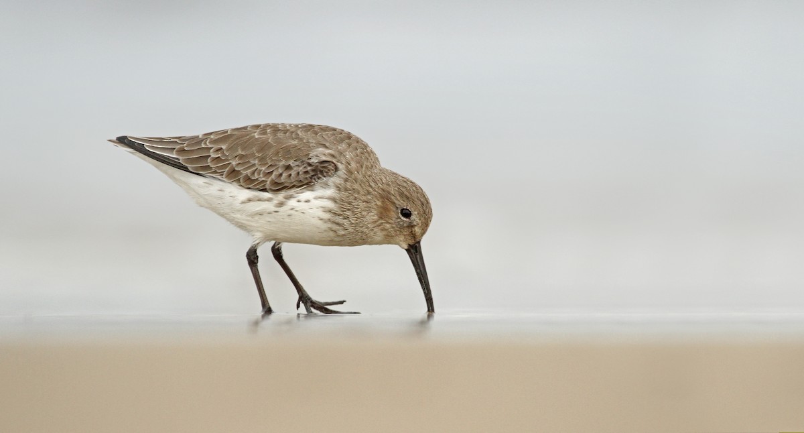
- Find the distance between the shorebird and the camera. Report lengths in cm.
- Around 58.8 cm
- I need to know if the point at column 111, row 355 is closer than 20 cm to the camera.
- No
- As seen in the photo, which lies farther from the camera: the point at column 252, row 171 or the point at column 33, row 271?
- The point at column 33, row 271
